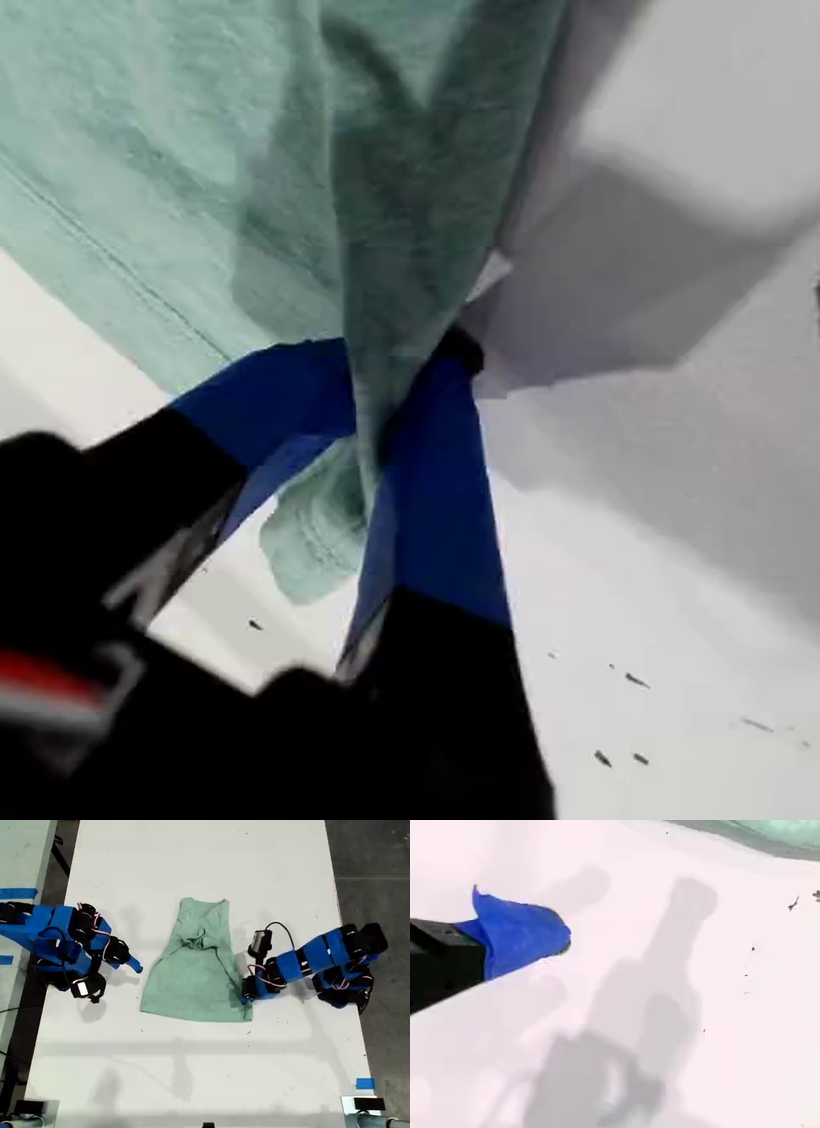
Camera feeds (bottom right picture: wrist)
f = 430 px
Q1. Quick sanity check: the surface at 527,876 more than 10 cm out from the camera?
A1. Yes

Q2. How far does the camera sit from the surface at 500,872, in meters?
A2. 0.208 m

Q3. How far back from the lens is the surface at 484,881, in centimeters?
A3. 21.3 cm

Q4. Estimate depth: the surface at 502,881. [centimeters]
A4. 20.7 cm

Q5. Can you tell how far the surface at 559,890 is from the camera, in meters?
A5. 0.190 m

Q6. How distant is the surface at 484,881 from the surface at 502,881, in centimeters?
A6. 1.2 cm

